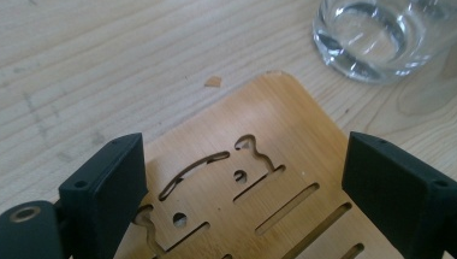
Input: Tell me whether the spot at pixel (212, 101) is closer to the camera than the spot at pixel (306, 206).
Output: No.
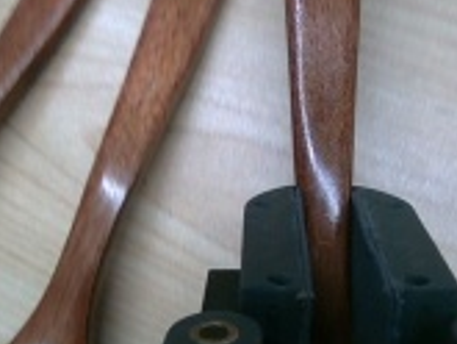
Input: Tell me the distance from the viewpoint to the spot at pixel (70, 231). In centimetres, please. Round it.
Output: 12 cm.
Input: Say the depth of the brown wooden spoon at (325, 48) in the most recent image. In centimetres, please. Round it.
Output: 9 cm.
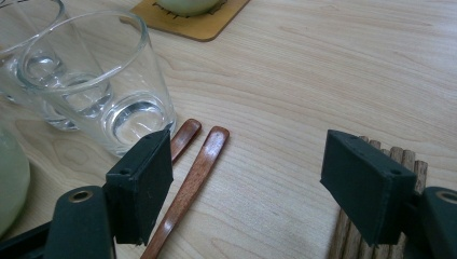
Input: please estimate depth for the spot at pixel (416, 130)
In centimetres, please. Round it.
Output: 18 cm.
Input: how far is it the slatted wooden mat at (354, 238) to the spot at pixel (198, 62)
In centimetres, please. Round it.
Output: 20 cm.
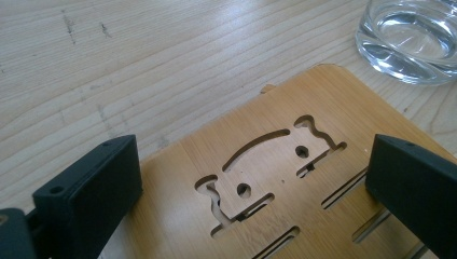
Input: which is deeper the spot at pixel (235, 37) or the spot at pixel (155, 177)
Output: The spot at pixel (235, 37).
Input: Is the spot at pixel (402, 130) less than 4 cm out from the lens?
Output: No.
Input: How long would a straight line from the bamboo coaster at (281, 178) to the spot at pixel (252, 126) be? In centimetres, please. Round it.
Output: 3 cm.
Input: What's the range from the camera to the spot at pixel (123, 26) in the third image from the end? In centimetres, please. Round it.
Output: 14 cm.
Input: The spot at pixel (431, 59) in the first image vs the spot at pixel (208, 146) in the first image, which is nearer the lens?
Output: The spot at pixel (208, 146) in the first image.
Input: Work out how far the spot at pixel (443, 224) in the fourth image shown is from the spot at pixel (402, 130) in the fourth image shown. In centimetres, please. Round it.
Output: 5 cm.
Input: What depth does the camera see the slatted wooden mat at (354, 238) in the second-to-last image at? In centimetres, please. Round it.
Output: 13 cm.
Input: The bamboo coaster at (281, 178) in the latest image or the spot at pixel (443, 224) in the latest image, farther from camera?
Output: The bamboo coaster at (281, 178) in the latest image.
